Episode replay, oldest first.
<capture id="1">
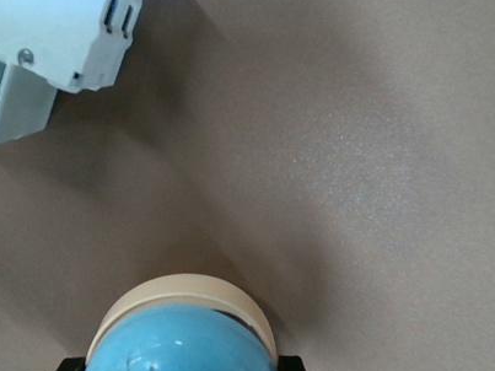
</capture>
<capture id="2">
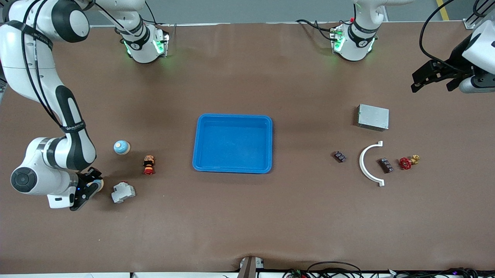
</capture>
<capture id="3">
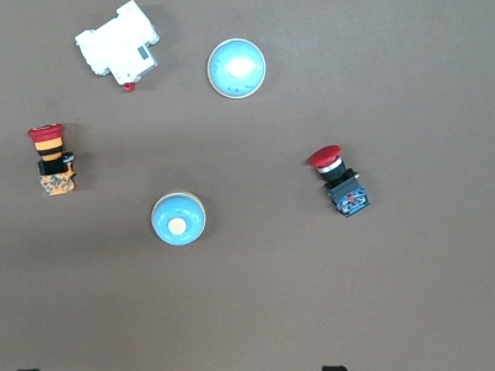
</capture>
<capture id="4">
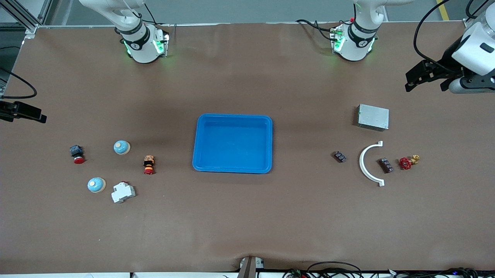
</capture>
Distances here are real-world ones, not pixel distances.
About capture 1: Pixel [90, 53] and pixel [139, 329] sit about 2.9 inches from each other.
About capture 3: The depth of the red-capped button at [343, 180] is 21.4 inches.
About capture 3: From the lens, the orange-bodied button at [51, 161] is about 20.4 inches away.
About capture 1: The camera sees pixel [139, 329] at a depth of 5.0 inches.
